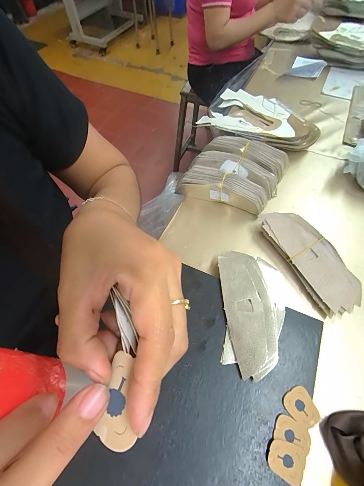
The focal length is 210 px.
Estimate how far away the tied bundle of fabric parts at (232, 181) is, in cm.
43.7
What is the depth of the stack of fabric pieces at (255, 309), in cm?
30.7
